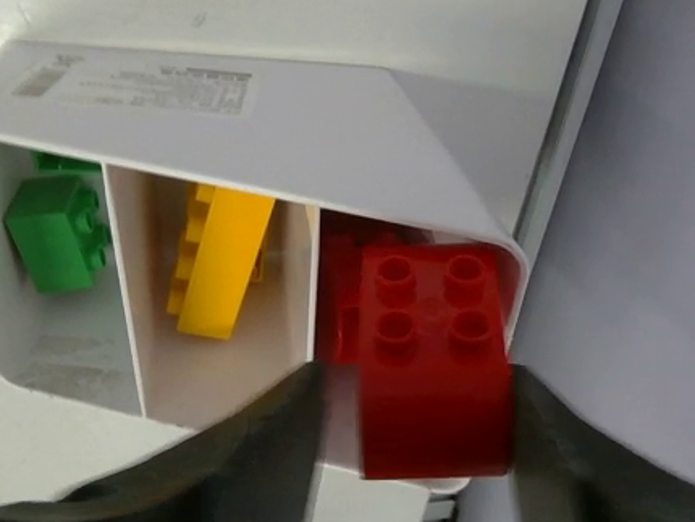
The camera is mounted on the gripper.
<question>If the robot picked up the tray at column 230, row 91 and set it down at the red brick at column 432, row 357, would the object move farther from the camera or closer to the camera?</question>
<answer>closer</answer>
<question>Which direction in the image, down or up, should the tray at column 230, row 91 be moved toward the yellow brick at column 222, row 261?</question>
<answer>down</answer>
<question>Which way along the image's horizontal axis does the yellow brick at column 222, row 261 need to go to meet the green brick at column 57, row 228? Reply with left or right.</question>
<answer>left</answer>
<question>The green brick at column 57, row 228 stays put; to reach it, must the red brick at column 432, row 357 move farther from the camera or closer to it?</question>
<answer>farther</answer>
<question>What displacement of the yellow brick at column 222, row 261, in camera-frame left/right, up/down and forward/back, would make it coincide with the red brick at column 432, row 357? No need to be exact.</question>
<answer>right by 7cm, then down by 3cm, then back by 9cm</answer>
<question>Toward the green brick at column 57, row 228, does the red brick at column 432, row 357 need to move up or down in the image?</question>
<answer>up</answer>
